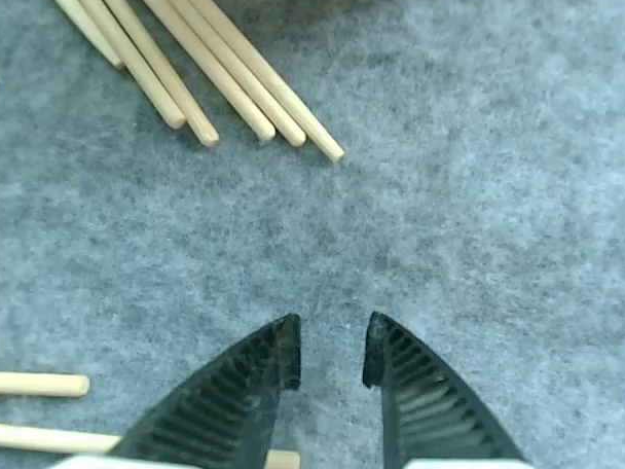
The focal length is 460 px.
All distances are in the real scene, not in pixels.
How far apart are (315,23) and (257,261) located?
8.0 cm

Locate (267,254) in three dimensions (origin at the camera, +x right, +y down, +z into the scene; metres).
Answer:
(-0.013, 0.006, 0.140)

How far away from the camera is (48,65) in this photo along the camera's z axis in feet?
0.488

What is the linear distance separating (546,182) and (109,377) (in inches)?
5.62

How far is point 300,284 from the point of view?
138mm

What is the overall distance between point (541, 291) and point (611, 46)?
0.087 meters

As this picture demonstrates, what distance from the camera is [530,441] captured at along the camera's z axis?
13.3 centimetres

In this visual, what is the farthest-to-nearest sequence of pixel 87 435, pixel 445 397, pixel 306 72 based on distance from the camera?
1. pixel 306 72
2. pixel 87 435
3. pixel 445 397

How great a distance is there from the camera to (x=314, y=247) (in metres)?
0.140

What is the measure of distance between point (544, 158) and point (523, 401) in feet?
0.245

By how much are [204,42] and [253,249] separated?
0.218 ft

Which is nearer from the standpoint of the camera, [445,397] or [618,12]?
[445,397]

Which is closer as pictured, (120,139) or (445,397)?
(445,397)

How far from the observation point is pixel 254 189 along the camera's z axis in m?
0.143

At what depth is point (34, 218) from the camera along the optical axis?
141mm

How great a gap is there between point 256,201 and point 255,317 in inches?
1.38

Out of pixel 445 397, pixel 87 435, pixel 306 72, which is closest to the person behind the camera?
pixel 445 397

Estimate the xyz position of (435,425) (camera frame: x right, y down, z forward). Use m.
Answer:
(0.023, 0.036, 0.088)

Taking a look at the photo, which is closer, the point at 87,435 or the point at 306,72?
the point at 87,435

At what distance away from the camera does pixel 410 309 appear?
13.8 cm

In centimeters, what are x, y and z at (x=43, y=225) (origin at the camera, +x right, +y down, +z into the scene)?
(-7.9, -0.3, 14.1)

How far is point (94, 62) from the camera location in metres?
0.149

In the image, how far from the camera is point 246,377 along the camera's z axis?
3.84 inches
